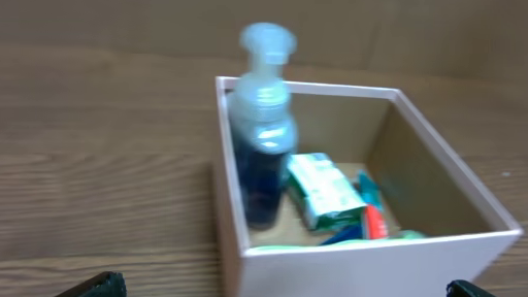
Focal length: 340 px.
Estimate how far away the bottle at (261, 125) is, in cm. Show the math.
Real span ≈ 4.9 cm
Opposite edges: (231, 126), (295, 125)
Span in pixels = √((295 − 231)² + (126 − 125)²) = 64 px
Distance = focal length × real span / span in pixels = 340 × 4.9 / 64 = 26.0 cm
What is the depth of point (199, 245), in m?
0.29
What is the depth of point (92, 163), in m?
0.33
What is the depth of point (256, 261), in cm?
17.7
